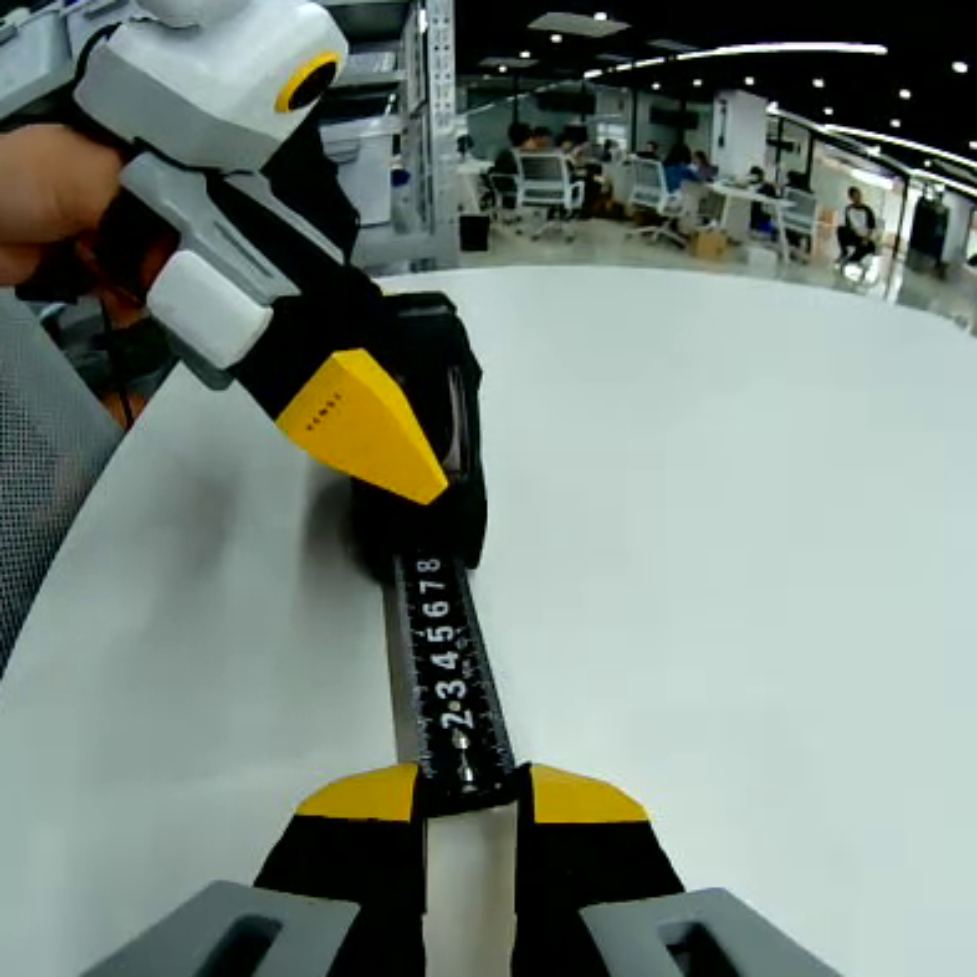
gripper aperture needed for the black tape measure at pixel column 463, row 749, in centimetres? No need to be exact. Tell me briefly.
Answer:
2 centimetres wide.
